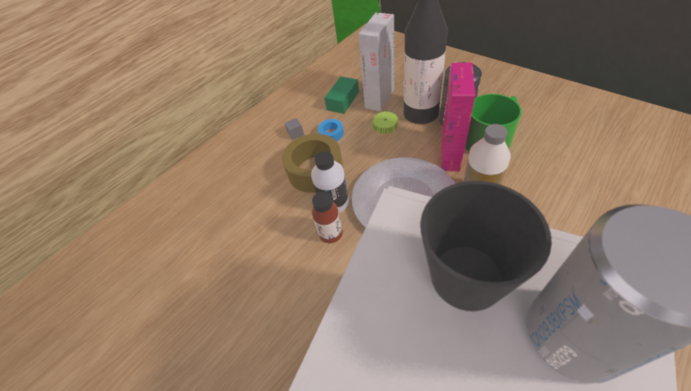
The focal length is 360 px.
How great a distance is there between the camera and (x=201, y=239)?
64.7 centimetres

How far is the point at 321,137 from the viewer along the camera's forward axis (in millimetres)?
705

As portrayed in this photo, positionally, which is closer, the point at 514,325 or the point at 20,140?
the point at 514,325

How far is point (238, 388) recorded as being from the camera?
486mm

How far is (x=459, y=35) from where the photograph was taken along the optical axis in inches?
39.15

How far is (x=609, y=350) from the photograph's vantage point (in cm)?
19.4

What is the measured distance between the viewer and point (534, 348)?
0.258 metres

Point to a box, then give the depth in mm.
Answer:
[377, 60], 707 mm

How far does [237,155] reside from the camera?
0.772 metres

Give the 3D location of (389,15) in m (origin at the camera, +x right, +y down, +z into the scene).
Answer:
(0.088, -0.358, 0.711)

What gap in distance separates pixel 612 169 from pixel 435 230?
1.782ft

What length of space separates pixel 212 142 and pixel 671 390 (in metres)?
0.807

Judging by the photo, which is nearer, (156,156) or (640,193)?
(640,193)

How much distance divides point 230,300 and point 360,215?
25.3 centimetres

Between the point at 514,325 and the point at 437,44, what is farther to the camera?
the point at 437,44

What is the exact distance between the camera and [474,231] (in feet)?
0.978

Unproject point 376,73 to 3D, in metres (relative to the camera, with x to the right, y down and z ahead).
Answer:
(0.064, -0.249, 0.732)

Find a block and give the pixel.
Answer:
(341, 94)

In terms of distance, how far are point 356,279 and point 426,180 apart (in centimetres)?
39.1

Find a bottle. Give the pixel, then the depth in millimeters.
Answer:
(330, 179), 581 millimeters
